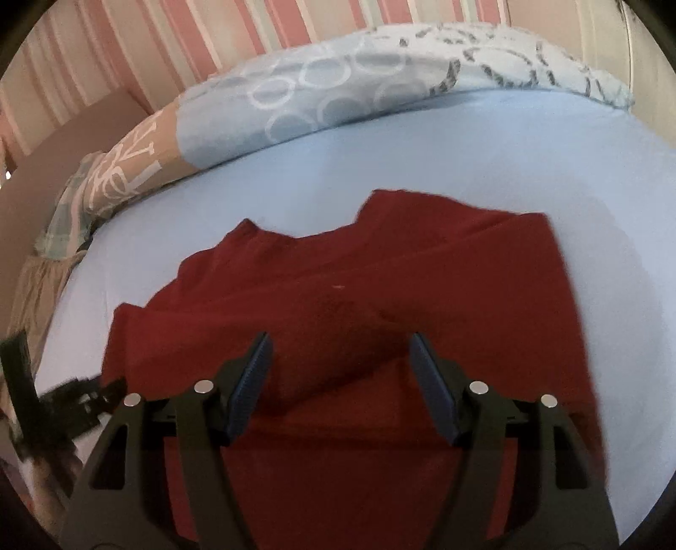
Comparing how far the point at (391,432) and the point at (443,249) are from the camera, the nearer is the point at (391,432).
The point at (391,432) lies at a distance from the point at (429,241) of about 14cm.
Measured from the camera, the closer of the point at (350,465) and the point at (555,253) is the point at (350,465).
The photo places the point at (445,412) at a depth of 7cm.
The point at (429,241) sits 20cm from the camera.
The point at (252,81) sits 39cm from the camera.
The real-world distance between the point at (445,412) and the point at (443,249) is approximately 14cm.
